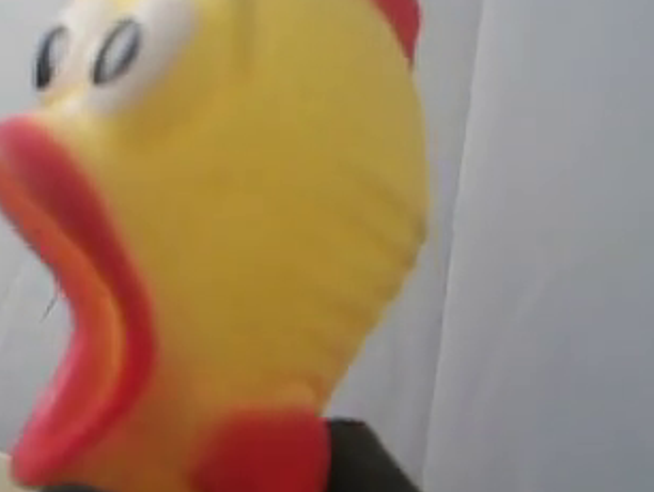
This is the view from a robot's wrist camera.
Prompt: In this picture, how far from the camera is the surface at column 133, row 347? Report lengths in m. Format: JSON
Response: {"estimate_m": 0.087}

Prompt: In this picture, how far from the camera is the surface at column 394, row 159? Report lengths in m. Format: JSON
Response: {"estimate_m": 0.097}

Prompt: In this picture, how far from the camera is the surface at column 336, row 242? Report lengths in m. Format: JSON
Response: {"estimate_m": 0.094}

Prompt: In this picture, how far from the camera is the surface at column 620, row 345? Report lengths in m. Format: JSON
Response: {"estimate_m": 0.437}

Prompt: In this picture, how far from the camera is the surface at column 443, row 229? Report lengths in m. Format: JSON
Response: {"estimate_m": 0.451}

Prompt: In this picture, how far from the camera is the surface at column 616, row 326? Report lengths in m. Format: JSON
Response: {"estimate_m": 0.435}

